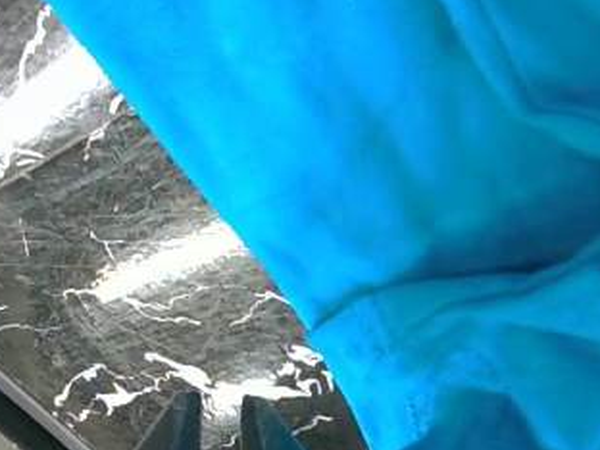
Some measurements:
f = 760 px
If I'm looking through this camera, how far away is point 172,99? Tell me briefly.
0.134 meters from the camera.
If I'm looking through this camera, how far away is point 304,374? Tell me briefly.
0.199 meters from the camera.
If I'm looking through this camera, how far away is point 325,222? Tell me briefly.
0.145 meters from the camera.
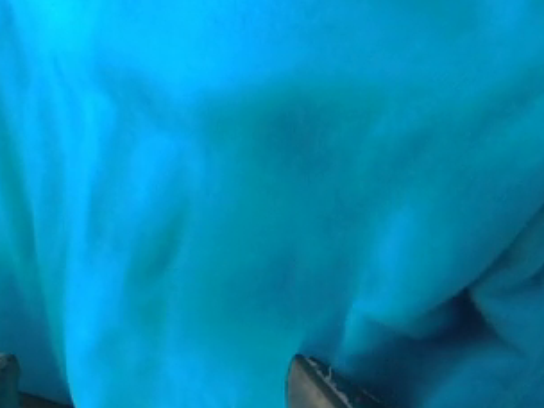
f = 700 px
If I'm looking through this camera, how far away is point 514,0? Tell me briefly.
0.121 meters from the camera.
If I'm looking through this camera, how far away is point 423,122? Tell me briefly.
0.130 meters from the camera.
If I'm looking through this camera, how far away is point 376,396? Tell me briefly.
0.137 meters from the camera.
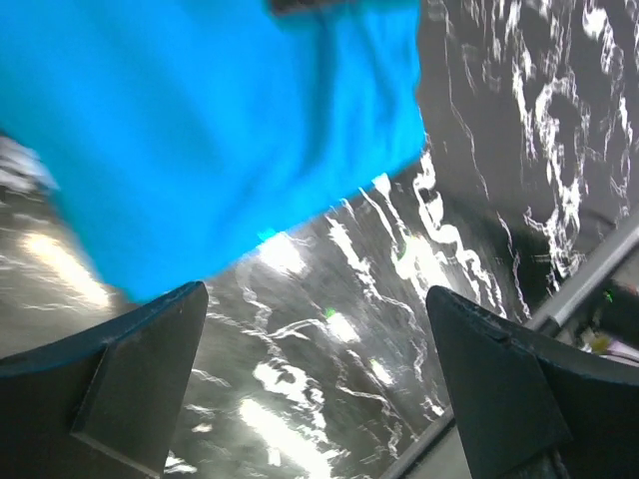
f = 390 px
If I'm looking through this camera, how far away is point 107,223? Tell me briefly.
0.180 meters from the camera.
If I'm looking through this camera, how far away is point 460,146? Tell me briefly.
0.298 meters from the camera.
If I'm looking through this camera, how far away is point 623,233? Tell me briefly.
0.462 meters from the camera.
